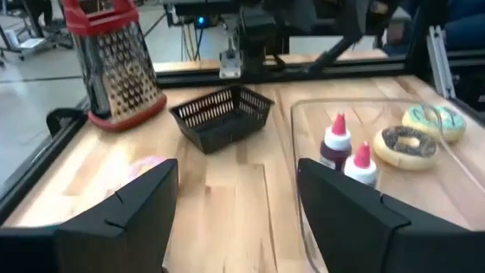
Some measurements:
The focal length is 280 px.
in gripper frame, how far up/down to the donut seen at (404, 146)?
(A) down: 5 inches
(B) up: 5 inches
A

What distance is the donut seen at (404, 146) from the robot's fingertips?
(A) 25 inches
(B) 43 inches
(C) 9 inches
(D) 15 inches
D

